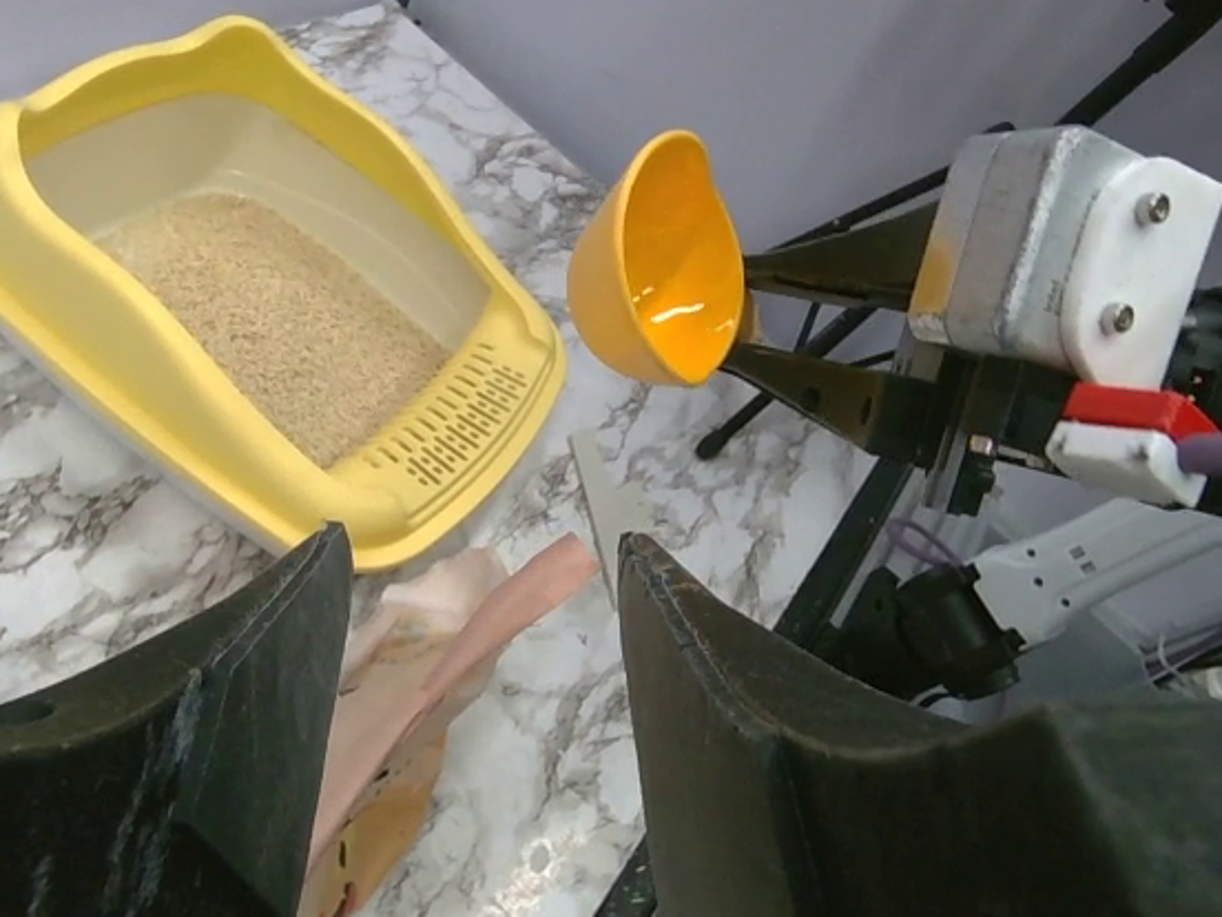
Would the litter box make it through a 60 centimeters-wide passage? Yes.
Looking at this photo, what's the depth of the litter box? Roughly 63.0 centimeters.
